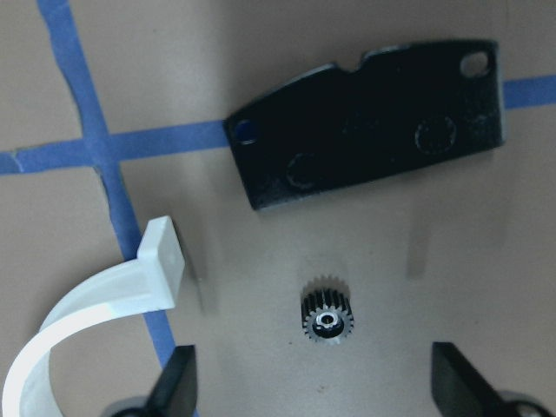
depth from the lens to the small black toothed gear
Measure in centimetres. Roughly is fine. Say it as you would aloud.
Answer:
seventeen centimetres
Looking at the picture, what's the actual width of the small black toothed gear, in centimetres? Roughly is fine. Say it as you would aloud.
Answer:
two centimetres
